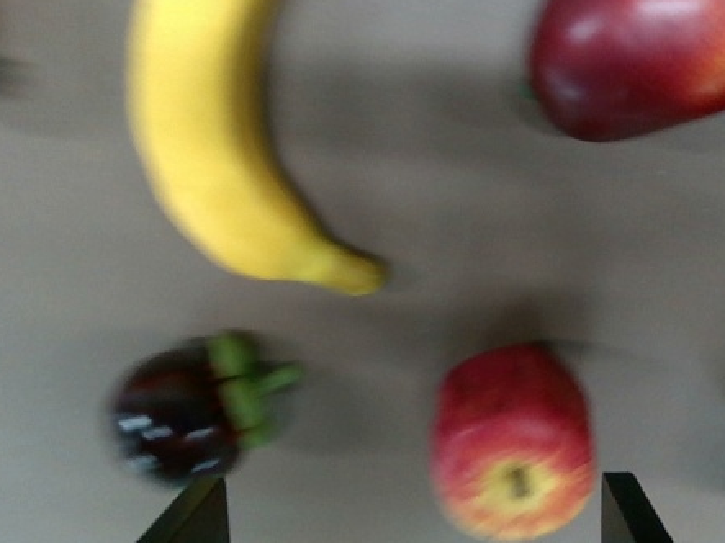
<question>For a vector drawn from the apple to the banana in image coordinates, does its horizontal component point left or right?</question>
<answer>left</answer>
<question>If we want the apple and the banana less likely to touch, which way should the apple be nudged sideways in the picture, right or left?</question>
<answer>right</answer>
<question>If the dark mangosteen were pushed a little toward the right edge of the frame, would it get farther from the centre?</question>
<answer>no</answer>
